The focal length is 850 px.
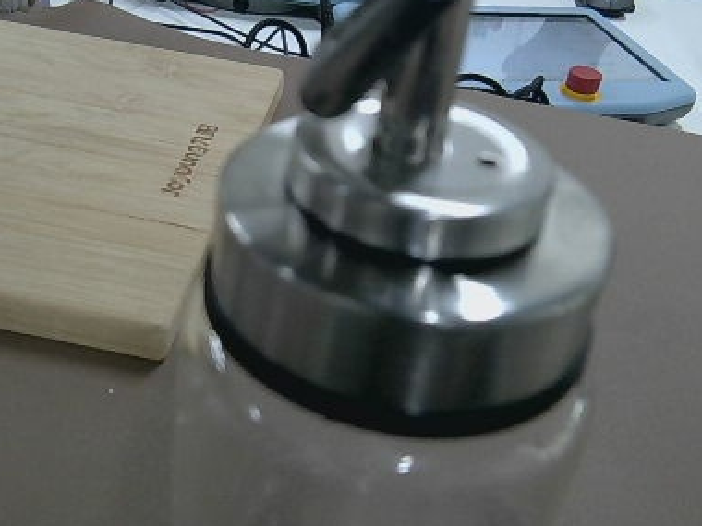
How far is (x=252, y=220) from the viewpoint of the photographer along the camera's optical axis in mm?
101

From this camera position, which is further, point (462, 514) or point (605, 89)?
point (605, 89)

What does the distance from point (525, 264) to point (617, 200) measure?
38.0cm

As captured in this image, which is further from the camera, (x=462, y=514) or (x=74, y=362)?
(x=74, y=362)

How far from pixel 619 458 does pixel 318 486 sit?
0.758 ft

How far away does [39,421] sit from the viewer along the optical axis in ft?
0.913

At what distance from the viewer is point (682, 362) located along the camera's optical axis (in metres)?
0.358

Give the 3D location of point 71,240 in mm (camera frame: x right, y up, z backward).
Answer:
(-111, 9, -333)

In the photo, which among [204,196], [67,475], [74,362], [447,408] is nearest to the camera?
[447,408]

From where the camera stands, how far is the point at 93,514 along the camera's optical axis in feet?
0.835

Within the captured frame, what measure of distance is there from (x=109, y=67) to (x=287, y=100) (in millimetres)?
103

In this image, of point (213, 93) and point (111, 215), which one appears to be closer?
point (111, 215)

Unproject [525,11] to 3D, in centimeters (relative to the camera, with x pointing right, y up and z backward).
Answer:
(18.5, 26.7, -91.4)

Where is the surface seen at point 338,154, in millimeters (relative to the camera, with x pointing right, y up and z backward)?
(-1, 13, -101)

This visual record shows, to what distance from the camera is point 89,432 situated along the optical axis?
0.278 meters

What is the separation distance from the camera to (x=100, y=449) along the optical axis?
0.897 ft

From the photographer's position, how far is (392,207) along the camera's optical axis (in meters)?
0.095

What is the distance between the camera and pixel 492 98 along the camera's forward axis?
0.541m

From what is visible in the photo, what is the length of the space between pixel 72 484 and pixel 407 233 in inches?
7.98

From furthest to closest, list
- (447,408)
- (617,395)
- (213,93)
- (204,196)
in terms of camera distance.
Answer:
(213,93)
(204,196)
(617,395)
(447,408)

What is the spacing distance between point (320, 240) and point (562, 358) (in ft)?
0.105

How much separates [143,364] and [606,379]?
179 mm

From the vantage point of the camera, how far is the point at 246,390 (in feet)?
0.342
